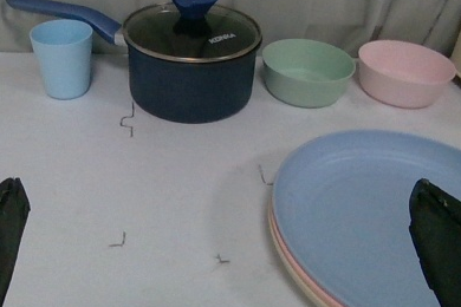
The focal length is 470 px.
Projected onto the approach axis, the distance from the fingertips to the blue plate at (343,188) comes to 26.2 cm.
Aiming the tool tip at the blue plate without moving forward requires 16.2 cm to the right and 24.3 cm down.
